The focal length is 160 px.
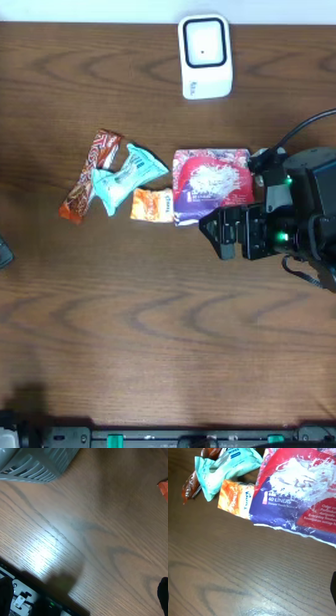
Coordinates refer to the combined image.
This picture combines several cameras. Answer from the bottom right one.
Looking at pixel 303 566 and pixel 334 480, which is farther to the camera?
pixel 303 566

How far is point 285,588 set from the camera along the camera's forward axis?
24.4 centimetres

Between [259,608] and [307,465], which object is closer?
[307,465]

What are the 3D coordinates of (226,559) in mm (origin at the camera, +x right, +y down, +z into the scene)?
(-45, 49, 290)

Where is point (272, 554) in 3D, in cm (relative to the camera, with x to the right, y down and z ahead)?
(3.1, 3.5, 25.8)

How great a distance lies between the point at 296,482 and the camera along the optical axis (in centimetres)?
19.3

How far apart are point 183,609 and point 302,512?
293mm

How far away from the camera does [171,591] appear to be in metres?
0.34

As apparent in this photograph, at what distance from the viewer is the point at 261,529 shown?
0.888 ft

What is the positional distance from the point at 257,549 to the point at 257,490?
98mm

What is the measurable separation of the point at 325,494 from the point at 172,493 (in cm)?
33.0

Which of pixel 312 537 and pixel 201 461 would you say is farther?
pixel 201 461

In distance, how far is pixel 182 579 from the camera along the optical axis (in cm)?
32.7

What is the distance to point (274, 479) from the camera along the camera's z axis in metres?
0.20

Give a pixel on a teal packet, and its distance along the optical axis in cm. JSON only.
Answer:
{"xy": [228, 466], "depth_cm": 26.4}

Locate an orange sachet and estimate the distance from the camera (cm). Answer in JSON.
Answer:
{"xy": [235, 498], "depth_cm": 25.7}

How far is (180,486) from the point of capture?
359mm

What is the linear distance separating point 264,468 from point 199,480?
13.7 cm

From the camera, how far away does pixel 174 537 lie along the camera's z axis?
1.147 ft
